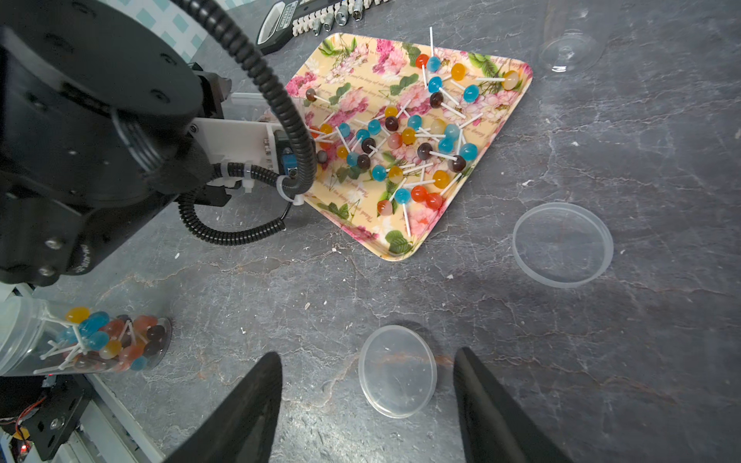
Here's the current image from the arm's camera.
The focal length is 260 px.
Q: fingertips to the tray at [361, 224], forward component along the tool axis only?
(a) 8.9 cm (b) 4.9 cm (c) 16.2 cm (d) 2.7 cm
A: (c) 16.2 cm
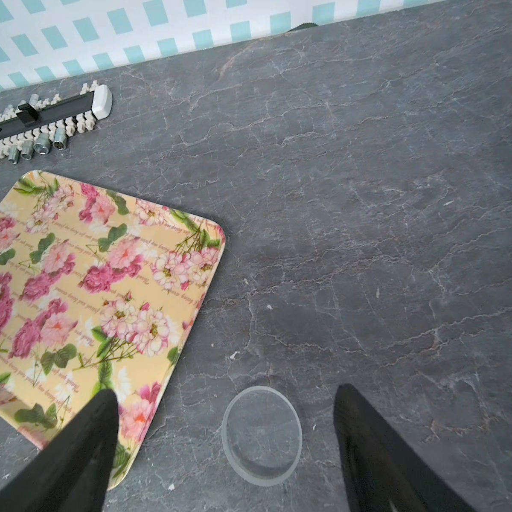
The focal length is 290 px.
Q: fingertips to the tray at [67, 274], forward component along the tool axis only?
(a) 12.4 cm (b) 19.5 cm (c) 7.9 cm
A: (b) 19.5 cm
